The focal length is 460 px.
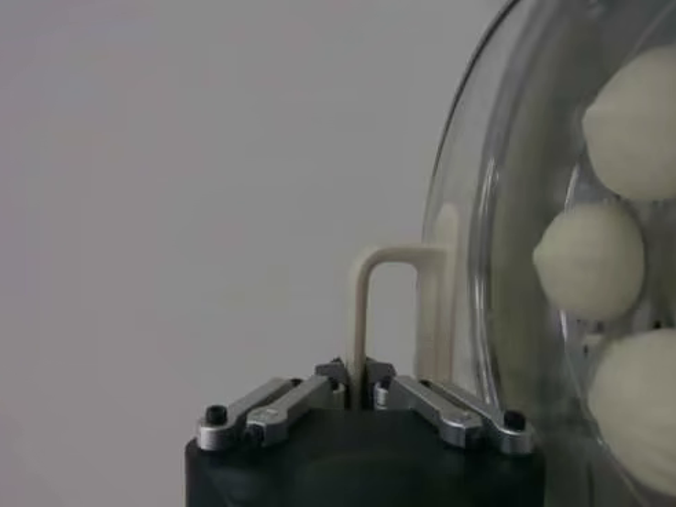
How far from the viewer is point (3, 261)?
1.778 feet

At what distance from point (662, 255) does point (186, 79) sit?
50.8 centimetres

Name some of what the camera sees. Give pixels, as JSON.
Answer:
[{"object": "glass", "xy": [596, 259]}]

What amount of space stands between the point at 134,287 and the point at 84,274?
6.4 centimetres

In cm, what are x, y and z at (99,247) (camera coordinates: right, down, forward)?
(-28.7, -0.7, 54.1)

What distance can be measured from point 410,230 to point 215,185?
0.24 m

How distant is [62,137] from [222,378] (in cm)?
34.9

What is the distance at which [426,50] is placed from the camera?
0.54 meters

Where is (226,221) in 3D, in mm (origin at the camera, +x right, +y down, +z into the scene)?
(-133, -38, 540)

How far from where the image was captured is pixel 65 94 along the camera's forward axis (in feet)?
1.79

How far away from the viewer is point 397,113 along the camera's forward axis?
0.54 m

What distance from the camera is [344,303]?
0.54m

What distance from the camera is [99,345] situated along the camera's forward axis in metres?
0.54

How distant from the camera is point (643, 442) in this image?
20.9 cm

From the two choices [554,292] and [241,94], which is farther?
[241,94]

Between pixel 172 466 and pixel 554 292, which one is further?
pixel 172 466

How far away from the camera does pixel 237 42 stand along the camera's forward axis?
0.54 metres
